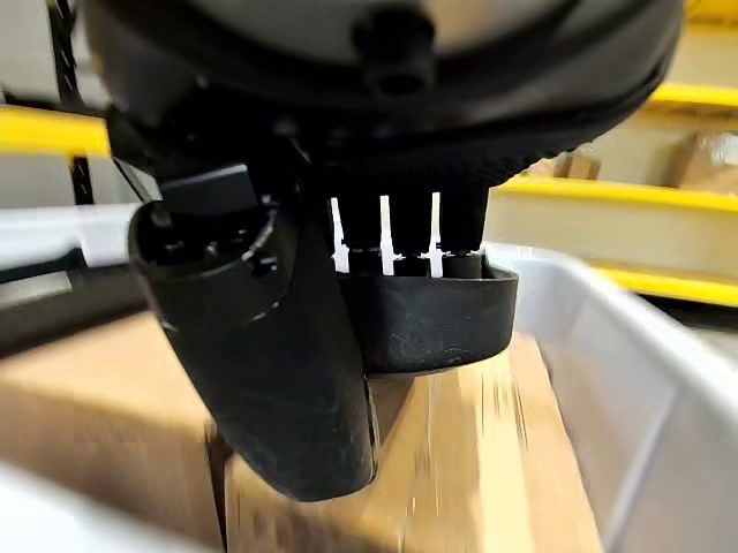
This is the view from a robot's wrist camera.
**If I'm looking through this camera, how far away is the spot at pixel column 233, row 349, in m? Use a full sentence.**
Seen from the camera, the spot at pixel column 233, row 349 lies at a depth of 0.063 m.

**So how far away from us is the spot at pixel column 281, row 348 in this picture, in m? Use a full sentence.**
From where the picture was taken, the spot at pixel column 281, row 348 is about 0.065 m away.

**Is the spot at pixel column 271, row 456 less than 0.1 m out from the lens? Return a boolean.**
True

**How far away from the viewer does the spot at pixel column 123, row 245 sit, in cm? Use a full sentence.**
Relative to the camera, the spot at pixel column 123, row 245 sits at a depth of 45.3 cm.

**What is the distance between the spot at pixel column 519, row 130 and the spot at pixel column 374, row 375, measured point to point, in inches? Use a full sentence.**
The distance separating the spot at pixel column 519, row 130 and the spot at pixel column 374, row 375 is roughly 2.6 in.

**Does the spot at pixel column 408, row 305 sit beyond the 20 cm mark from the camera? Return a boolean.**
False

